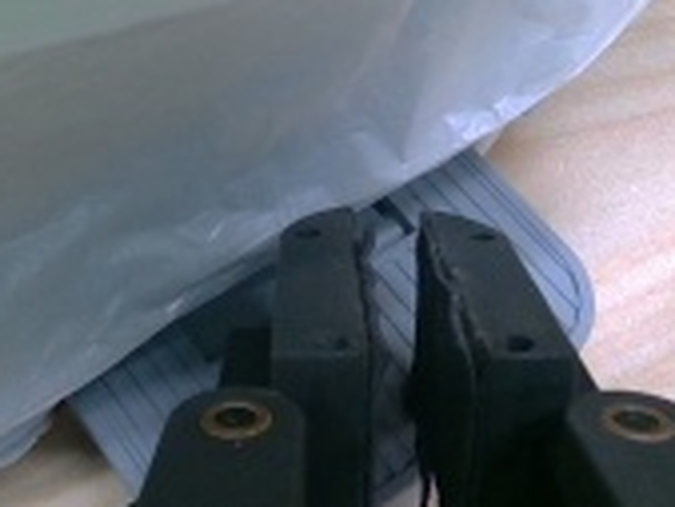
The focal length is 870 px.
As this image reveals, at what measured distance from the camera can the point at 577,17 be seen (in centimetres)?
9.4

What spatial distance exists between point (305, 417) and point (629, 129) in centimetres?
10.6

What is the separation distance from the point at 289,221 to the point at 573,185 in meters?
0.075

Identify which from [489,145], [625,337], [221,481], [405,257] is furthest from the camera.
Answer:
[489,145]

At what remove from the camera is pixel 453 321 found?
0.082m

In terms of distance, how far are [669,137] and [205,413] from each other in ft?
0.389

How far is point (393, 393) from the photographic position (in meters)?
0.101

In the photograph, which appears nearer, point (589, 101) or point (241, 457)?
point (241, 457)

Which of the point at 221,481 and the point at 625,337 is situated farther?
the point at 625,337

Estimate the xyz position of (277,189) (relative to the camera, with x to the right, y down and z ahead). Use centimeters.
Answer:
(-0.6, -0.7, 8.9)

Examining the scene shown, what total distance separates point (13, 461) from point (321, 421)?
45 millimetres

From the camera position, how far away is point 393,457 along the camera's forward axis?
0.100 m

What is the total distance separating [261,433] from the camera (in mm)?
68

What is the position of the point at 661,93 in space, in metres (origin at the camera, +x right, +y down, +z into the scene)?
(0.061, -0.030, 0.166)

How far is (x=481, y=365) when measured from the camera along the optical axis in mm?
74

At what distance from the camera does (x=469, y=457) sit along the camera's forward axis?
76 mm

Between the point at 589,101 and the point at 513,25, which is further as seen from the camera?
the point at 589,101

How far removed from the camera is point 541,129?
0.519ft

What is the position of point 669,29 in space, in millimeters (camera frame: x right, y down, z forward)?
(68, -46, 178)

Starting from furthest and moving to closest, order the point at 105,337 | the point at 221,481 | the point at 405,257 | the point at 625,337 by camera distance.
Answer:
1. the point at 625,337
2. the point at 405,257
3. the point at 105,337
4. the point at 221,481

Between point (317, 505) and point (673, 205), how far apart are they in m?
0.096

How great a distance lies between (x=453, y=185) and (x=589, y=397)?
0.161ft

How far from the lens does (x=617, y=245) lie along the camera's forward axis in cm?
14.2
